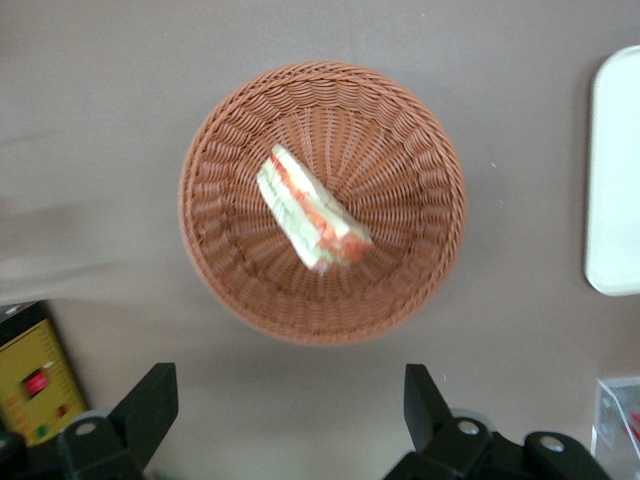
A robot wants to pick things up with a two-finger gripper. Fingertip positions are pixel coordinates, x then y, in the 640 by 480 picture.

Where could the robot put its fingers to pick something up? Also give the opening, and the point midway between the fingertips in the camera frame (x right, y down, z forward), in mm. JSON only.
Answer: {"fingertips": [[292, 248], [339, 200]], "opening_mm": 63, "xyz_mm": [-7, -19, 358]}

